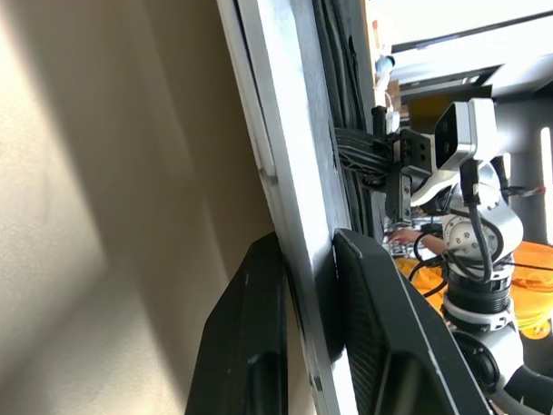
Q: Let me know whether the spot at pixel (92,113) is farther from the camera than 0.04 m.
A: Yep.
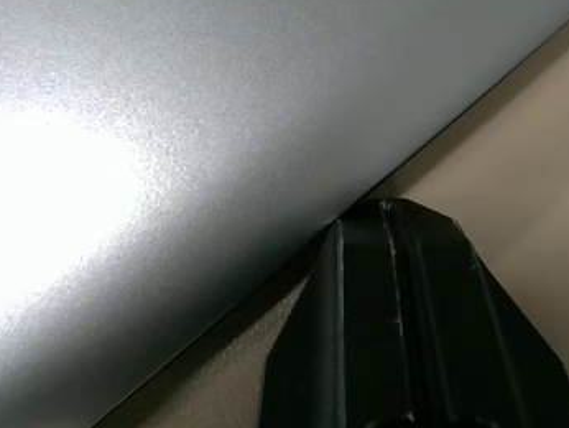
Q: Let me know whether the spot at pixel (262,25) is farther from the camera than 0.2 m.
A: Nope.
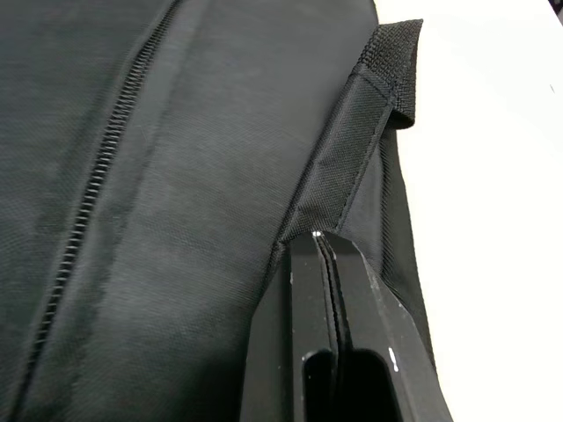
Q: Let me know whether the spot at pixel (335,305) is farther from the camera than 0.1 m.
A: Nope.
